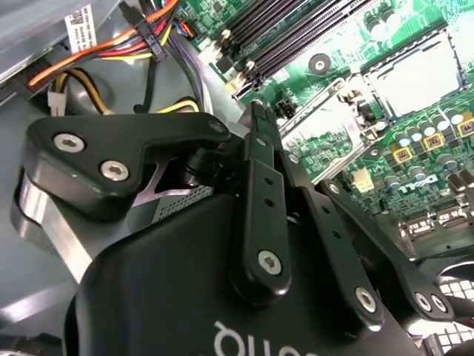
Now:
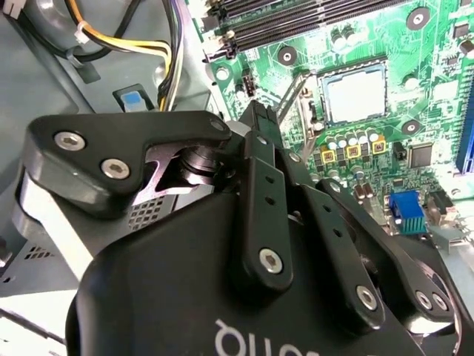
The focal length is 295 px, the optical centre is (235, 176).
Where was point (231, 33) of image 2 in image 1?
[251, 63]
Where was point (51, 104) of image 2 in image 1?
hidden
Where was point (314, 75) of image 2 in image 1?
[357, 73]
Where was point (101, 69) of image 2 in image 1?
hidden
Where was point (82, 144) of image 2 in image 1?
on the gripper
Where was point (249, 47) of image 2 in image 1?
[275, 70]
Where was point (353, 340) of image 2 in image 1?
on the gripper
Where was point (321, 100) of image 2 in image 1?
[374, 97]
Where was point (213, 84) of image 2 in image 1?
hidden
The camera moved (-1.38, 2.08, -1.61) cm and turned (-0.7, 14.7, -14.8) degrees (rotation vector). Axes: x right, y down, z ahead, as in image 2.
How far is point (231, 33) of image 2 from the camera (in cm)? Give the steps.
Same point in image 1: (251, 63)
Lens distortion: small
Without the rotation = (251, 63) rotated by (0.7, -14.7, 14.8) degrees = (205, 56)
Parallax in x = 205 - 231 = -26 px
Pixels from centre = 205 - 235 = -30 px
Depth = (focal length × move right - pixels from centre × move ahead) / parallax = (295 × (-1.38) - (-30) × (-1.61)) / (-26) = (-407.1 - 48.3) / (-26) = -455.4 / (-26) = 17.5 cm
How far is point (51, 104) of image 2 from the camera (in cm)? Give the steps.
Same point in image 1: hidden, so can't triangulate
Estimated depth ≈ 20.1 cm
